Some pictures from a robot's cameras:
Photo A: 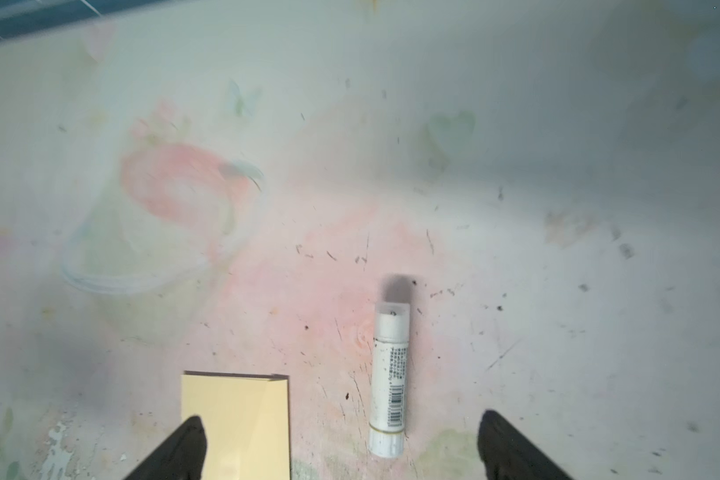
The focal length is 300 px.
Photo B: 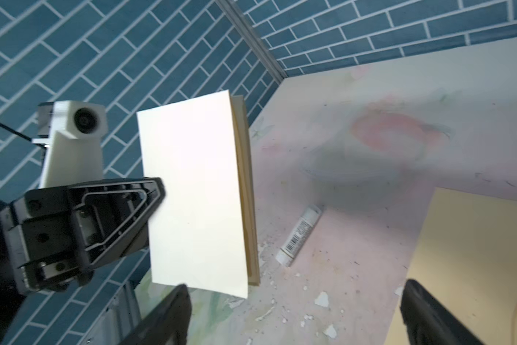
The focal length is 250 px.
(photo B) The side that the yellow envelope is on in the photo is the right.
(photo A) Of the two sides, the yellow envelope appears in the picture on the left.
